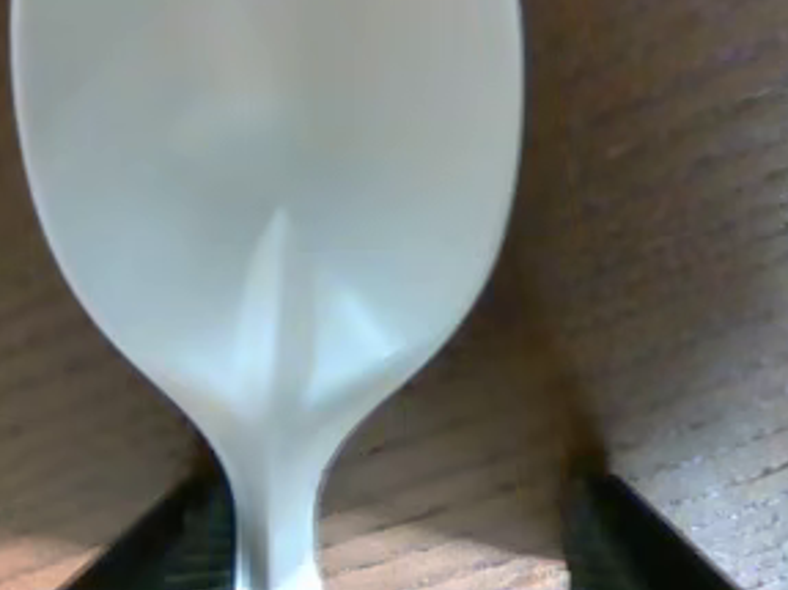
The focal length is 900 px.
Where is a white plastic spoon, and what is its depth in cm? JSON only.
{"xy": [270, 61], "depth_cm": 7.2}
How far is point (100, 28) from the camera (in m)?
0.072
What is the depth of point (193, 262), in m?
0.079
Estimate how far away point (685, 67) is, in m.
0.077
